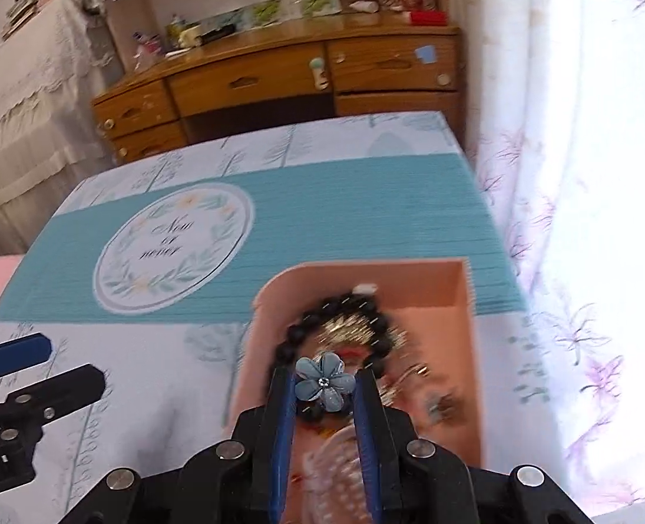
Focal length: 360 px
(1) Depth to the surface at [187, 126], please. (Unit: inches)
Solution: Around 42.0 in
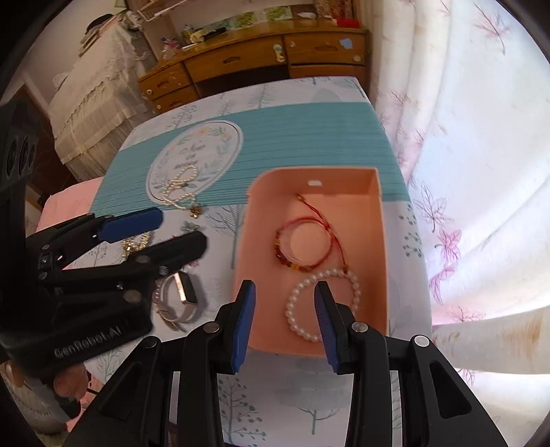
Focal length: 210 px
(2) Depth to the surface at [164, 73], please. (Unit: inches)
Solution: Around 28.1 in
